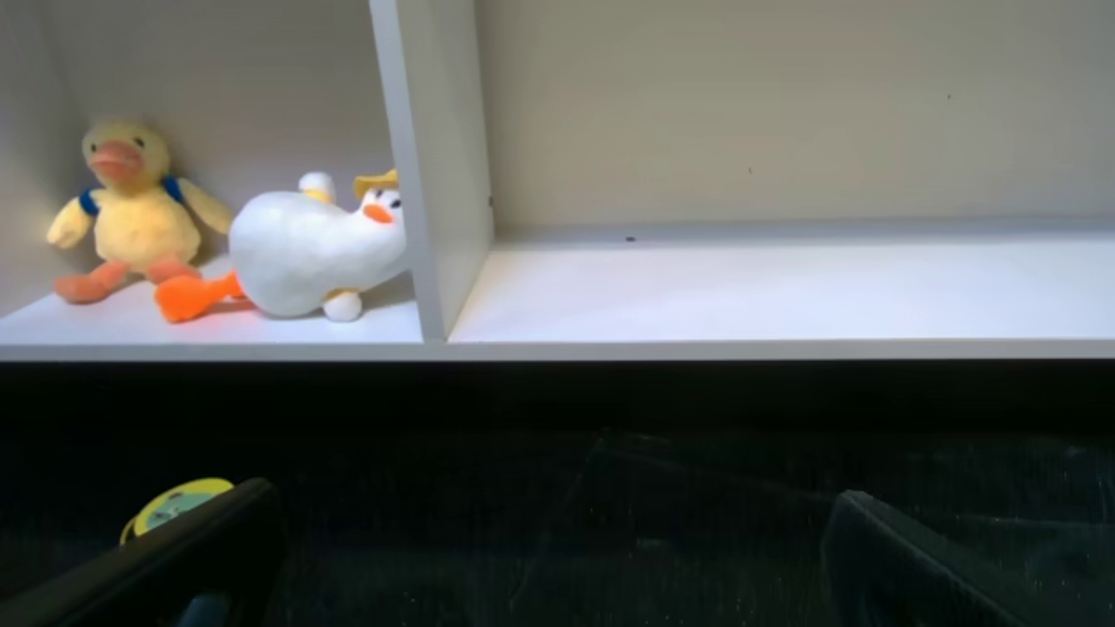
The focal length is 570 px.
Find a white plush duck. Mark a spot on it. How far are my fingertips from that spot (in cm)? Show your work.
Where the fingertips would meet: pixel (560, 488), depth: about 9.8 cm
White plush duck: pixel (316, 253), depth: about 35.1 cm
Forward = object depth - fingertip depth = 35.1 - 9.8 = 25.3 cm
Right of the fingertips: about -15.0 cm
Down from the fingertips: about -7.0 cm
Total distance = sqrt(forward^2 + right^2 + down^2) = sqrt(25.3^2 + (-15.0)^2 + (-7.0)^2) = 30.2 cm
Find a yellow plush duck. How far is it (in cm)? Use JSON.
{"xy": [145, 232], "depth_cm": 42.5}
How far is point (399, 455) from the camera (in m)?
0.35
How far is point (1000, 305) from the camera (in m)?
0.35
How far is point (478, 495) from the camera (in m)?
0.32
